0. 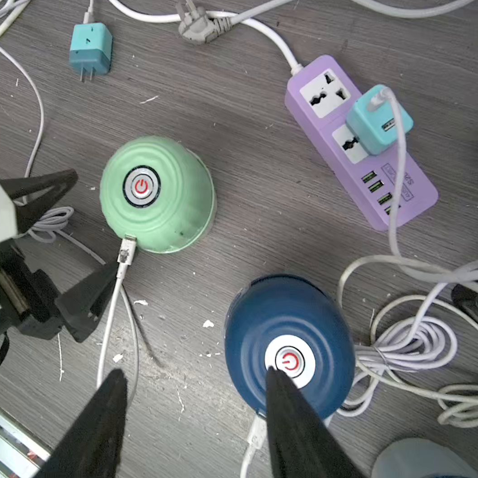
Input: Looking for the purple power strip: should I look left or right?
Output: right
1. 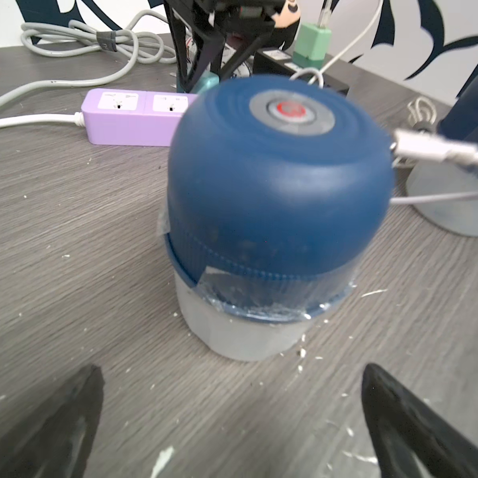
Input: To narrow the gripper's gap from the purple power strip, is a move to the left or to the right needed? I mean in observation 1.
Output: left
